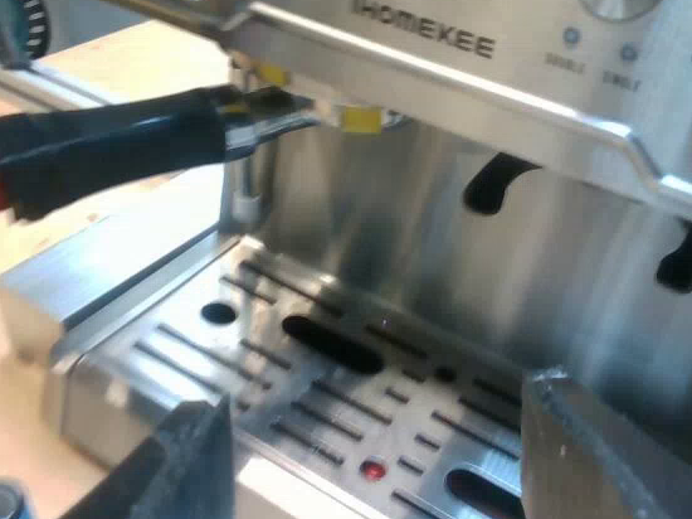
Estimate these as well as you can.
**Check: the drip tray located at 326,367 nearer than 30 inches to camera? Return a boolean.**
true

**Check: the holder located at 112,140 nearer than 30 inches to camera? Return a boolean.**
true

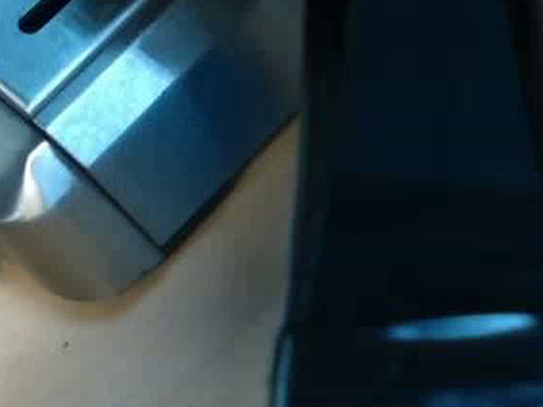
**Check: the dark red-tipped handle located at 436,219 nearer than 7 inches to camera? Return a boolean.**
true

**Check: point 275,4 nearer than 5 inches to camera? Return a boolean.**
false

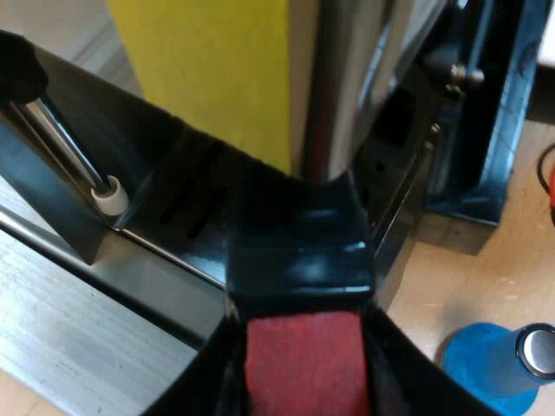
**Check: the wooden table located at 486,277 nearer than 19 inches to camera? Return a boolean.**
true

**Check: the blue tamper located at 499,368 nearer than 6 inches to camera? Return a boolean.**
false

